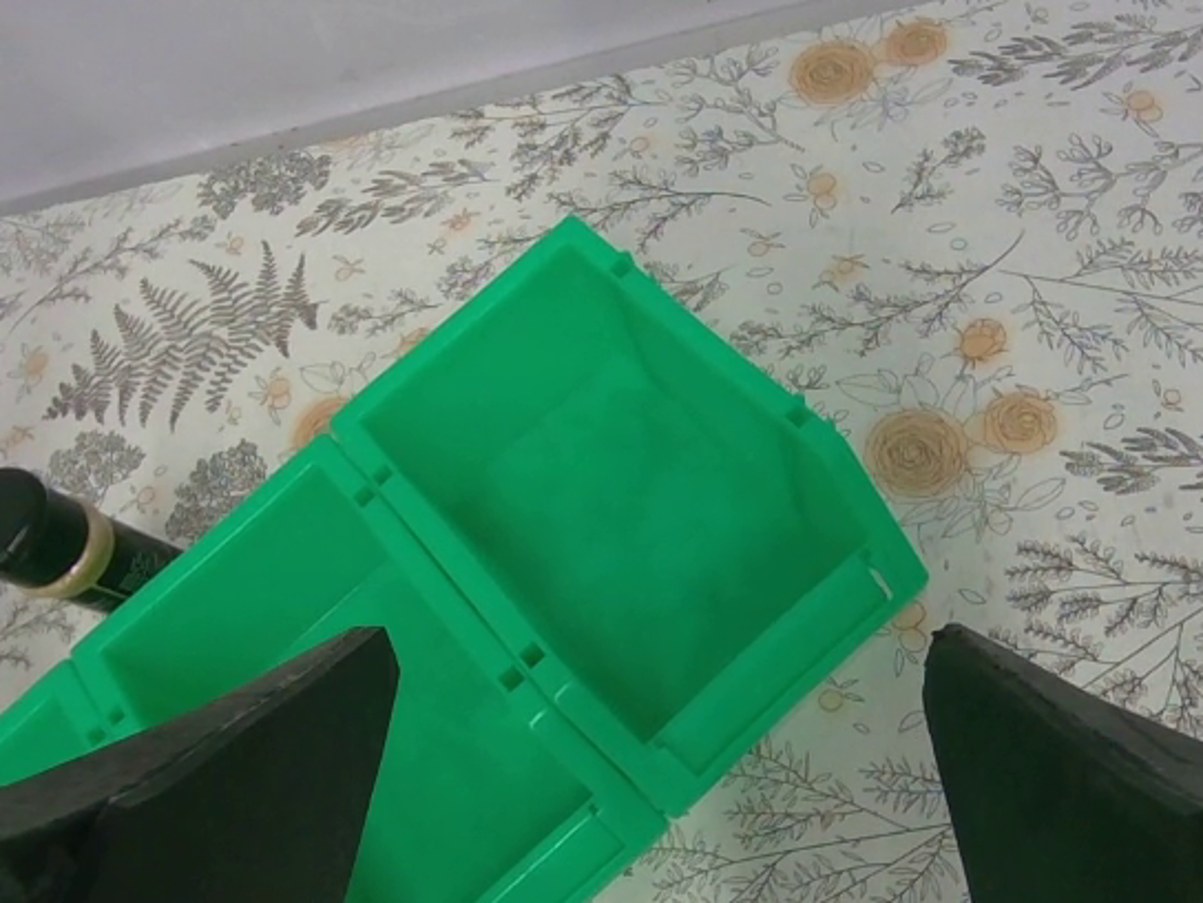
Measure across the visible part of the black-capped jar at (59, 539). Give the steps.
Physical size ≈ 3.8 cm
Endpoints: (32, 593), (80, 501)
Apparent size = √((80 − 32)² + (593 − 501)²) = 104 px
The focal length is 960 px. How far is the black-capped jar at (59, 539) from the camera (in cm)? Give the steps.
Distance = focal length × physical size / apparent size = 960 × 3.8 / 104 = 35.1 cm
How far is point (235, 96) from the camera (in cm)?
52.2
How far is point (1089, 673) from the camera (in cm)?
33.2
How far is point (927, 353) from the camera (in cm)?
38.9
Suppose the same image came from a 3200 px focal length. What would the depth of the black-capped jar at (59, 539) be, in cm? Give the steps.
Distance = focal length × physical size / apparent size = 3200 × 3.8 / 104 = 116.9 cm
